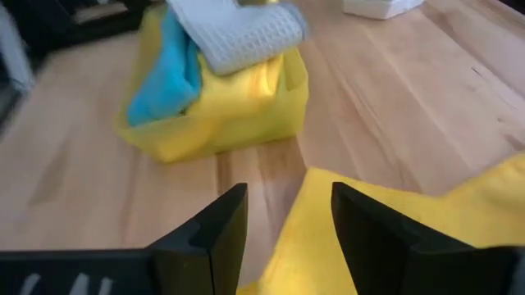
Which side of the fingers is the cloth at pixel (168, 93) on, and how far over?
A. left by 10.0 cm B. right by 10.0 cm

A.

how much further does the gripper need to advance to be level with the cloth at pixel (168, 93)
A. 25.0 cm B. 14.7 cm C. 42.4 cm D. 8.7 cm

B.

